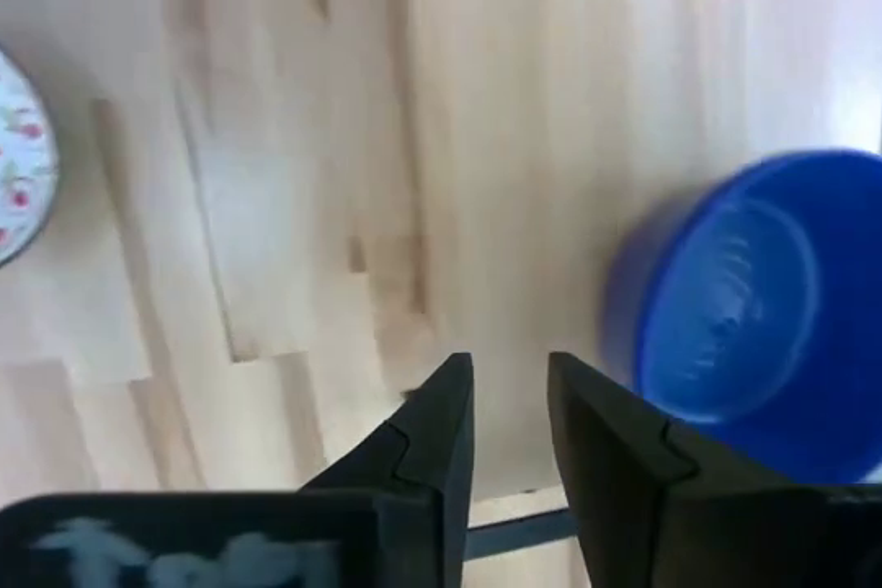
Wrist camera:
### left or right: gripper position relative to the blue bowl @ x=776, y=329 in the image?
left

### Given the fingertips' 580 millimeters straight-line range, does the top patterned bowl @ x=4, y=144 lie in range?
yes

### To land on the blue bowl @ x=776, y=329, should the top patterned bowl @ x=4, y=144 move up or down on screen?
down

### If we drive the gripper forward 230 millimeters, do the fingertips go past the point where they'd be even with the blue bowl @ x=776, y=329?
yes

